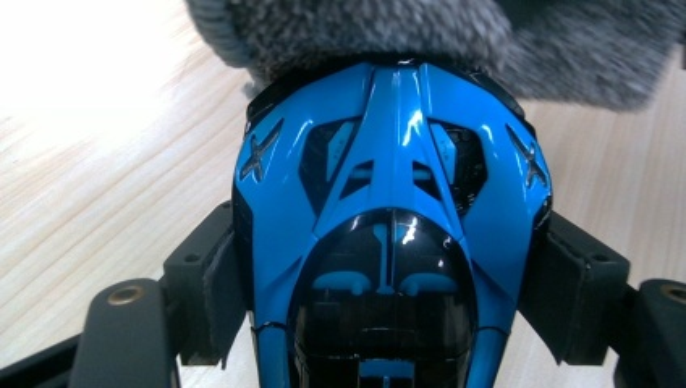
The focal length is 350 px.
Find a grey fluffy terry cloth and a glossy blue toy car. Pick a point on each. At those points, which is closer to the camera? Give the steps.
Grey fluffy terry cloth: pixel (568, 50), depth ≈ 9.1 cm
Glossy blue toy car: pixel (393, 189), depth ≈ 6.4 cm
Comparison: 6.4 < 9.1
Closer to the camera: glossy blue toy car
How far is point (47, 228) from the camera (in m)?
0.174
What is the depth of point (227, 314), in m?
0.073
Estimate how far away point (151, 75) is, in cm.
23.0
